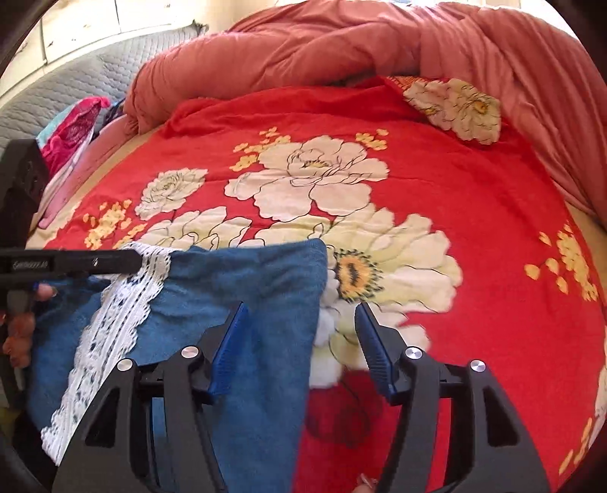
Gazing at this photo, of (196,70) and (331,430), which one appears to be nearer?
(331,430)

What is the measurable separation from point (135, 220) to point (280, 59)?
41.4cm

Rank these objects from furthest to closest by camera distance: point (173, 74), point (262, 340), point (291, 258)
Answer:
1. point (173, 74)
2. point (291, 258)
3. point (262, 340)

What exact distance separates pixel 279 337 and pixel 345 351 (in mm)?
39

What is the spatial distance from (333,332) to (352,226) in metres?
0.089

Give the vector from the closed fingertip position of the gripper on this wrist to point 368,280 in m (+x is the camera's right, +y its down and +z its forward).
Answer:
(0.043, -0.016, 0.016)

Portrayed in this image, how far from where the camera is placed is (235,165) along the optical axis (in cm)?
27.5

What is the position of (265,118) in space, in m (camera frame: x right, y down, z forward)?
(-0.064, -0.235, 0.368)

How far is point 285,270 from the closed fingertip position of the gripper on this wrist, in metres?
0.028

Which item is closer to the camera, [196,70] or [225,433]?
[225,433]

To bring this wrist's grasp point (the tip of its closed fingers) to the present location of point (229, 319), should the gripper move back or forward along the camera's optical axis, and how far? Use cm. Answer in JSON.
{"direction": "back", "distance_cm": 3.6}

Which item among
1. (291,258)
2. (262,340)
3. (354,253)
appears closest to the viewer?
(262,340)

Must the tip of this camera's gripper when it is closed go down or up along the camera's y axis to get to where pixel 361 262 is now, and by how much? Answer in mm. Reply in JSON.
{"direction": "up", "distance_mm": 27}

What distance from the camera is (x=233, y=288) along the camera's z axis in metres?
0.126

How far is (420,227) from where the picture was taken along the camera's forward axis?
170 mm

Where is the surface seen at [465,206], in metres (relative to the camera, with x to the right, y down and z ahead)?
(0.156, -0.041, 0.179)

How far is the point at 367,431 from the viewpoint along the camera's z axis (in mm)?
83

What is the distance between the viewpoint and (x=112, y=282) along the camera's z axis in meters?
0.127

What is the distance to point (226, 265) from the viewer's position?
0.132 meters

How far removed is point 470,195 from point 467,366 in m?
0.196

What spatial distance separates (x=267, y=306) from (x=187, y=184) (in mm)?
230

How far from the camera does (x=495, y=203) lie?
174 mm

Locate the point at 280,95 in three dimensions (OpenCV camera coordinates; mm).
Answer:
(-40, -290, 369)

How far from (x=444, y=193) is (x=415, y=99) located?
0.678 feet

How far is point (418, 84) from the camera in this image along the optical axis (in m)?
0.266

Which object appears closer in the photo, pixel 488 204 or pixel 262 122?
pixel 488 204

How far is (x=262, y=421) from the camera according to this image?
0.078 metres
